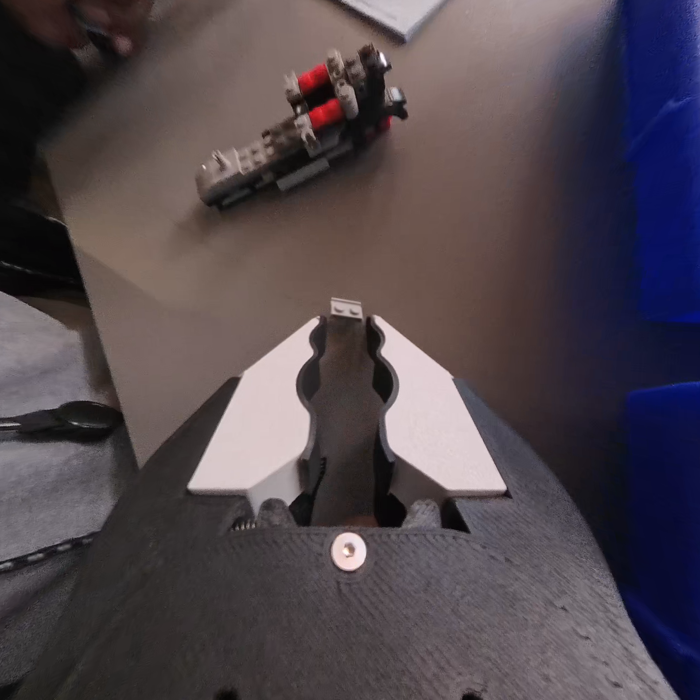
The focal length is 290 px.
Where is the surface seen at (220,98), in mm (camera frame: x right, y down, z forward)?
(-91, -176, 206)

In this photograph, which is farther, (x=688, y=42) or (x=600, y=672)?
(x=688, y=42)

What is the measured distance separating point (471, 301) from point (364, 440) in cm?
8.6

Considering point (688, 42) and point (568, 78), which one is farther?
point (568, 78)

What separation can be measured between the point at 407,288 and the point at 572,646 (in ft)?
0.44

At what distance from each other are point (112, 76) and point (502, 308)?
0.35 m

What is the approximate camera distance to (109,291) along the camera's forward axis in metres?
0.21

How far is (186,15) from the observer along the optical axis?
0.747 feet

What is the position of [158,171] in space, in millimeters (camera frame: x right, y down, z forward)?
(-138, -128, 211)

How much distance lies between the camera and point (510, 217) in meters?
0.14

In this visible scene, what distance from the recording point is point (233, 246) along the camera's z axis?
18.4cm

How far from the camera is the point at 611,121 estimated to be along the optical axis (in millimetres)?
138

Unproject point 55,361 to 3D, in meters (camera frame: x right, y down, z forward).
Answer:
(-0.197, 0.008, 0.197)

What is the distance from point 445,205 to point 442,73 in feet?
0.26

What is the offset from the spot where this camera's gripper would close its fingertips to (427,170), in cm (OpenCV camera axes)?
(4.3, -8.2, 0.5)

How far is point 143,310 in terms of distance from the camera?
196mm

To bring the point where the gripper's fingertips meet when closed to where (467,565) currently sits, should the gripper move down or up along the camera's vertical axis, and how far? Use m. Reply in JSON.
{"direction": "down", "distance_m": 0.051}

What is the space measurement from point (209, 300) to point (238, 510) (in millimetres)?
153

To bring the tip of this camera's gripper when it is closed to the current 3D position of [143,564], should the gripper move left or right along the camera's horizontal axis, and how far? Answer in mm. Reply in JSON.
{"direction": "left", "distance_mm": 35}

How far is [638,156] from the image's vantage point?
0.345ft

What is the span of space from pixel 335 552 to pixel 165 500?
0.123 ft

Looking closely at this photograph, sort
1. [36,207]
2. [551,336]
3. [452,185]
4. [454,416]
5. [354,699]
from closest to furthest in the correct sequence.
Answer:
[354,699], [454,416], [551,336], [452,185], [36,207]

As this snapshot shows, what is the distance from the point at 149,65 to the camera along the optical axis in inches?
9.08

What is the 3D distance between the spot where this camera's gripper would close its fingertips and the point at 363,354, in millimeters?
19

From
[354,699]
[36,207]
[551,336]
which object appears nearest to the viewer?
[354,699]

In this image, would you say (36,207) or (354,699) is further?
(36,207)

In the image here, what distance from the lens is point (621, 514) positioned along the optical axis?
0.378 feet
